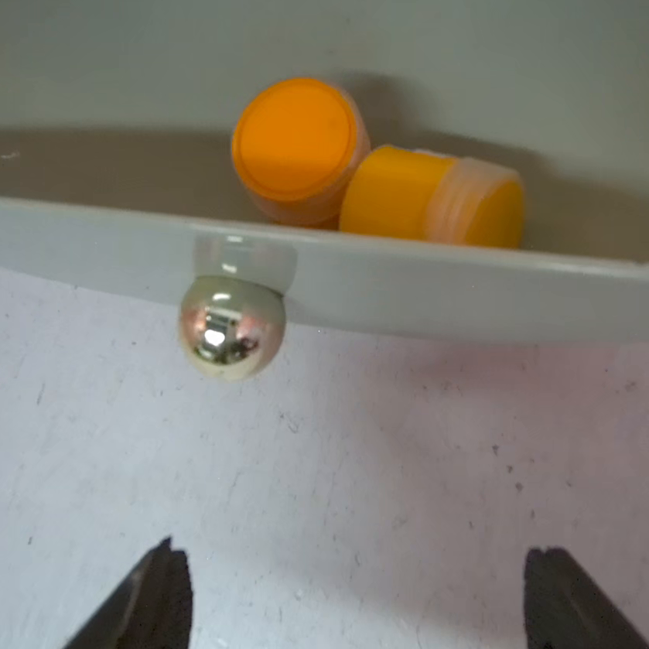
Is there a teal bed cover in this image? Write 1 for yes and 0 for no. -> 0
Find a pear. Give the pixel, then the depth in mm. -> I can't spot any pear.
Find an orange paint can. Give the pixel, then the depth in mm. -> (x=299, y=146), 121 millimeters
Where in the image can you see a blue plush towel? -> I can't see the blue plush towel here.
